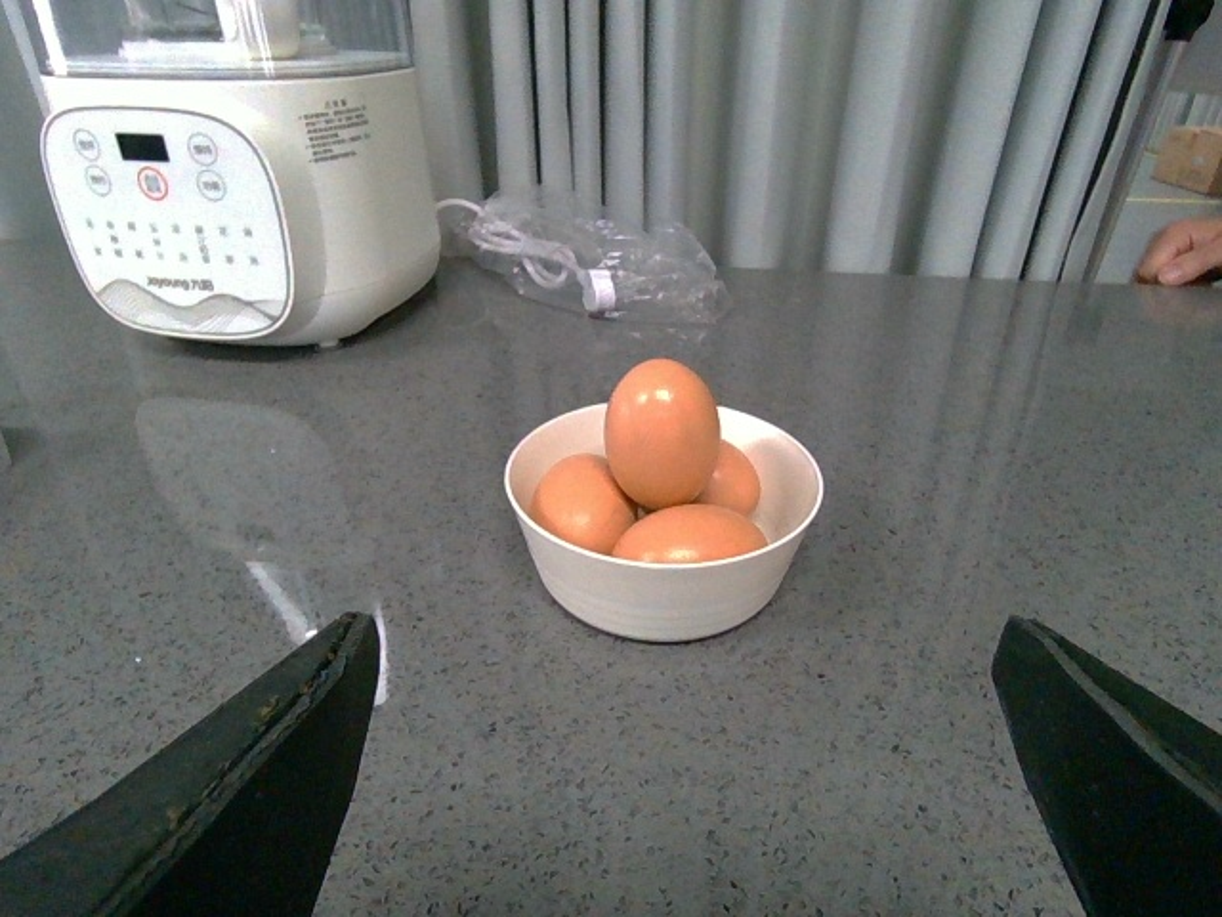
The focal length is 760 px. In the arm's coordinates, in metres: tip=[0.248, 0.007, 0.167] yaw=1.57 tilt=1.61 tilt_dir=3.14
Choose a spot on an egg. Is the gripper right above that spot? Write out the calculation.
Egg: at (663, 425)
Going straight down, the gripper lands: below the image
Offset right in the image ≈ 0.008 m
Offset up in the image ≈ 0.161 m
Image right, in the arm's axes = (cos(yaw), sin(yaw)) = (cos(1.57), sin(1.57)) = (0.001, 1.000)
Image up, in the arm's axes = (-sin(yaw), cos(yaw)) = (-1.000, 0.001)
Move = offset right × image right + offset up × image up = 0.008 × (0.001, 1.000) + 0.161 × (-1.000, 0.001) = (-0.161, 0.008) m
New position = tip + move = (0.248, 0.007) + (-0.161, 0.008) = (0.087, 0.015) m
Length of the move = √((-0.161)² + 0.008²) = 0.161 m
Lined up (within 0.02 m)? 0.161 ≥ 0.02, so no
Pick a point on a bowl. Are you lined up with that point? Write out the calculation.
Bowl: at (659, 602)
Going straight down, the gripper lands: below the image
Offset right in the image ≈ 0.004 m
Offset up in the image ≈ 0.121 m
Image right, in the arm's axes = (cos(yaw), sin(yaw)) = (cos(1.57), sin(1.57)) = (0.001, 1.000)
Image up, in the arm's axes = (-sin(yaw), cos(yaw)) = (-1.000, 0.001)
Move = offset right × image right + offset up × image up = 0.004 × (0.001, 1.000) + 0.121 × (-1.000, 0.001) = (-0.121, 0.004) m
New position = tip + move = (0.248, 0.007) + (-0.121, 0.004) = (0.127, 0.011) m
Length of the move = √((-0.121)² + 0.004²) = 0.121 m
Lined up (within 0.02 m)? 0.121 ≥ 0.02, so no
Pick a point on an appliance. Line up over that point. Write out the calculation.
Appliance: at (235, 163)
Going straight down, the gripper lands: below the image
Offset right in the image ≈ -0.213 m
Offset up in the image ≈ 0.359 m
Image right, in the arm's axes = (cos(yaw), sin(yaw)) = (cos(1.57), sin(1.57)) = (0.001, 1.000)
Image up, in the arm's axes = (-sin(yaw), cos(yaw)) = (-1.000, 0.001)
Move = offset right × image right + offset up × image up = -0.213 × (0.001, 1.000) + 0.359 × (-1.000, 0.001) = (-0.359, -0.213) m
New position = tip + move = (0.248, 0.007) + (-0.359, -0.213) = (-0.111, -0.206) m
Length of the move = √((-0.359)² + (-0.213)²) = 0.417 m
Lined up before moving (within 0.02 m)? 0.417 ≥ 0.02, so no
